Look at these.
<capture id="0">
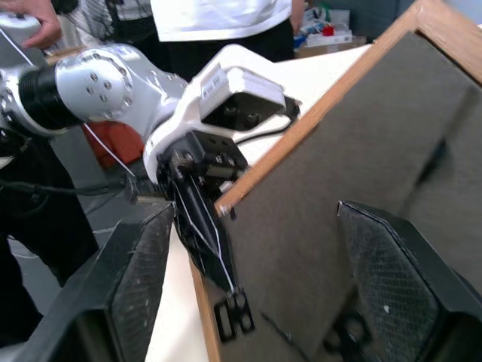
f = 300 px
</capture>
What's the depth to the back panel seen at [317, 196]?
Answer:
roughly 11.5 cm
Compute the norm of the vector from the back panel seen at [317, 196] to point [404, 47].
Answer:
roughly 6.1 cm
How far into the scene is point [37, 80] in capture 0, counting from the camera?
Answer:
roughly 24.3 cm
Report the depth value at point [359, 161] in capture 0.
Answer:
roughly 10.6 cm
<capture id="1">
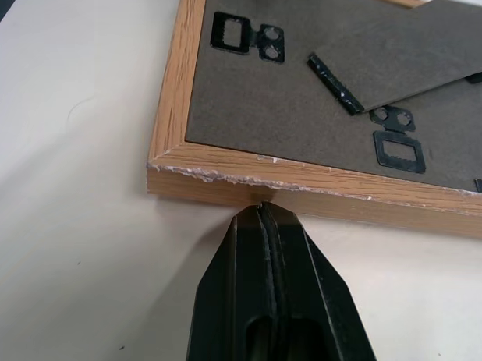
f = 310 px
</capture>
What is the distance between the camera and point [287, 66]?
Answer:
roughly 11.1 cm
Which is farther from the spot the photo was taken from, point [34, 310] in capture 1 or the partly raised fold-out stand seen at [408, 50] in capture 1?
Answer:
the partly raised fold-out stand seen at [408, 50] in capture 1
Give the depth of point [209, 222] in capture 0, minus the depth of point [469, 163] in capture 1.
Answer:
3.5 cm
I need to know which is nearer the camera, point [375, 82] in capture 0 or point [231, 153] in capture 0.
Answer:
point [375, 82] in capture 0
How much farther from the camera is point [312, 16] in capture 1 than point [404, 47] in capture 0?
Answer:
2.8 cm
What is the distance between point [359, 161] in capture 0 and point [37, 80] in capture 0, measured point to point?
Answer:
roughly 26.1 cm
